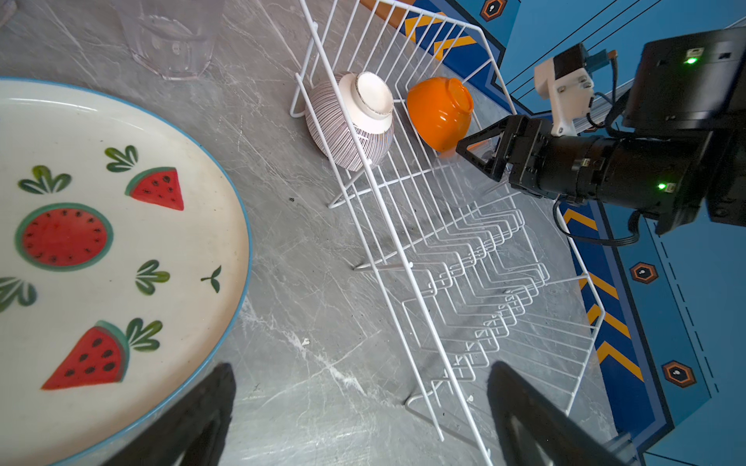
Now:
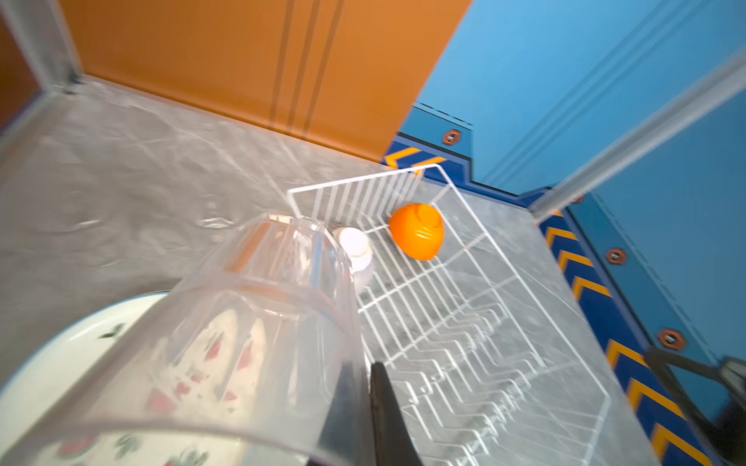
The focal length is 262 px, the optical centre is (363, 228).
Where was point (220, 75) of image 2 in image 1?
out of view
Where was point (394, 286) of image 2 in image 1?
[408, 172]
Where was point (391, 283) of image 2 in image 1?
[404, 168]
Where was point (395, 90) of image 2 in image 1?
out of view
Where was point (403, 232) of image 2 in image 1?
[425, 110]
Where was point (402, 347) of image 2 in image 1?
[412, 241]
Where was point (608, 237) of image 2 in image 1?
hidden
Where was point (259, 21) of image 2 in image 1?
out of view
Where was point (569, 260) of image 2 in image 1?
hidden
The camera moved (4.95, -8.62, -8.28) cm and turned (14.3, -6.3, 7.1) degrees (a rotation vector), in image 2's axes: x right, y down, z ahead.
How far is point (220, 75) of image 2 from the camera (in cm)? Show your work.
In image 1: out of view, so can't triangulate
Depth by eye ≈ 48.8 cm
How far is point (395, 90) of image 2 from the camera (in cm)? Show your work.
In image 1: out of view, so can't triangulate
Depth by eye ≈ 54.1 cm
